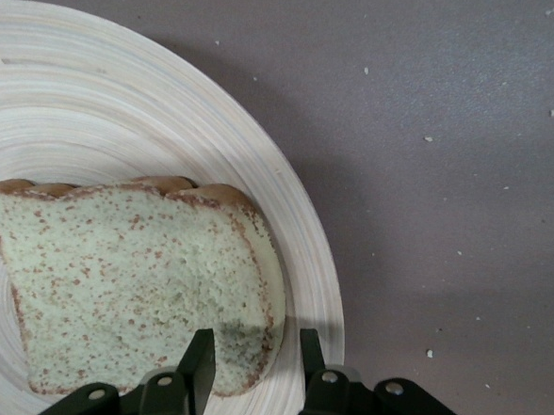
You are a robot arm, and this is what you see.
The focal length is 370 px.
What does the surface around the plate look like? It is a plain, grey-brown surface with small pale crumbs scattered on it.
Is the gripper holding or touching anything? Possibly the edge of the bread
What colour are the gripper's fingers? The gripper's fingers are black.
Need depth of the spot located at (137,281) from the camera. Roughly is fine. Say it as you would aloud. seventeen centimetres
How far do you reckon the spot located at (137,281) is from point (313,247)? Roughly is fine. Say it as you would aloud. eight centimetres
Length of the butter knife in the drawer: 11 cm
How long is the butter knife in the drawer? The butter knife in the drawer is 11 cm long.
